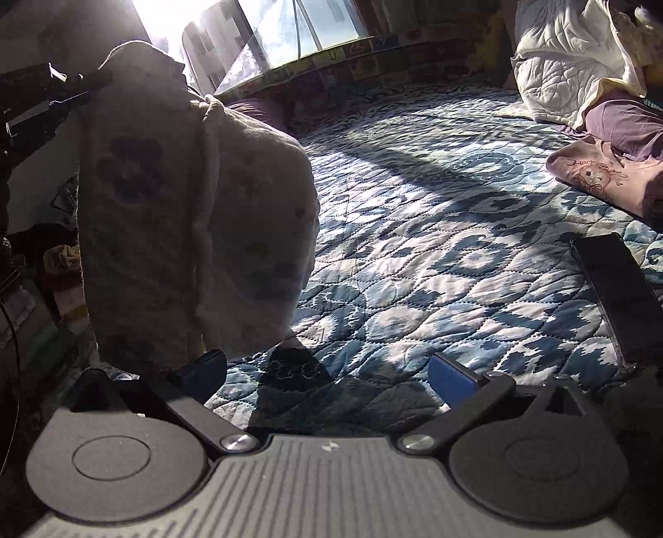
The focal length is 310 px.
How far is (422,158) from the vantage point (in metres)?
0.614

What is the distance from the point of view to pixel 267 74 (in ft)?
5.025

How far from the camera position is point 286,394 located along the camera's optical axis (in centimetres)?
28.1

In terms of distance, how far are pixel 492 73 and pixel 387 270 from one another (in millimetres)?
1595

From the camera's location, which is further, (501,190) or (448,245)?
(501,190)

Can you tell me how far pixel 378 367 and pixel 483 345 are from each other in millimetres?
96

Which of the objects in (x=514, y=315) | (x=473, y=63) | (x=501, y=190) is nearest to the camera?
(x=514, y=315)

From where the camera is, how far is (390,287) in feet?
1.101

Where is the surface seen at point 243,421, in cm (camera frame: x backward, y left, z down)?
(-27.3, 8.3, 14.0)

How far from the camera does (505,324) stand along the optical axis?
240 mm

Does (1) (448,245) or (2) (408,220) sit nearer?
(1) (448,245)

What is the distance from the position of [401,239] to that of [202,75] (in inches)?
75.34

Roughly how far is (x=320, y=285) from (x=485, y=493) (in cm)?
35.4

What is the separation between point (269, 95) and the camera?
1628mm

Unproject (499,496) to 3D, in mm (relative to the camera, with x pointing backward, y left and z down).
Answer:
(-37, -29, 37)

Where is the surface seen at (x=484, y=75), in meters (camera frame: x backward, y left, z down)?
(-1.275, -0.874, -1.142)

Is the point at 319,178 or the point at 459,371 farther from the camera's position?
the point at 319,178

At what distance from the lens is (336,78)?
156.2 cm

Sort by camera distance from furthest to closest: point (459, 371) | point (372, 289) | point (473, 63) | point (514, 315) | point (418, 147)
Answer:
point (473, 63) → point (418, 147) → point (372, 289) → point (514, 315) → point (459, 371)

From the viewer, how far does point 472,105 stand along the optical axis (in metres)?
0.924

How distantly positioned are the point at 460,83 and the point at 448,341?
164.6 cm

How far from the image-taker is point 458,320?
26.7cm
